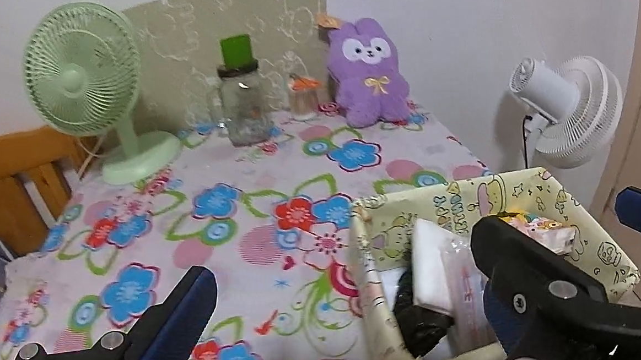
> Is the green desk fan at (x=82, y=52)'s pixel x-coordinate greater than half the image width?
no
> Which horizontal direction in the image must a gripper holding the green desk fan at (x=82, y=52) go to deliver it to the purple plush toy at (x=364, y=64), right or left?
right
